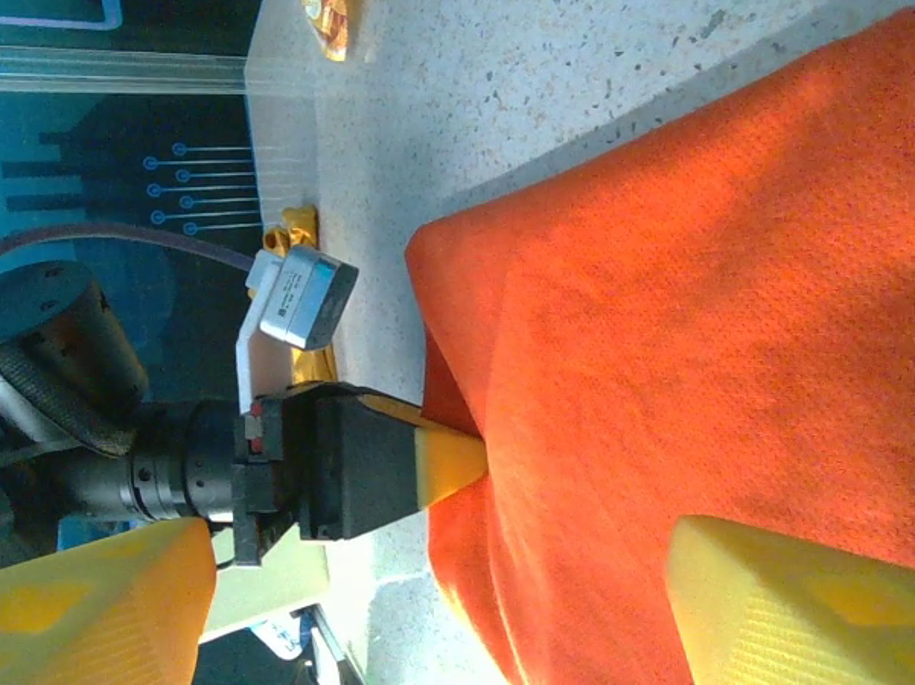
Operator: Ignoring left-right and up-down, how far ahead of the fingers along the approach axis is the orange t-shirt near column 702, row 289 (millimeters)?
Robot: 61 millimeters
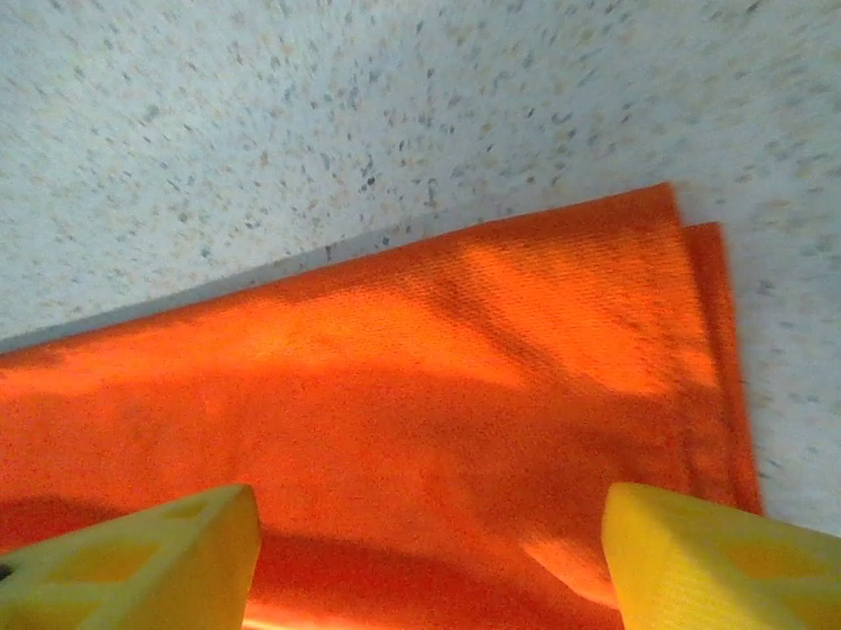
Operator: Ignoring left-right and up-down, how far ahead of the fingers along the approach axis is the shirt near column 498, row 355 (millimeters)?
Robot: 58 millimeters
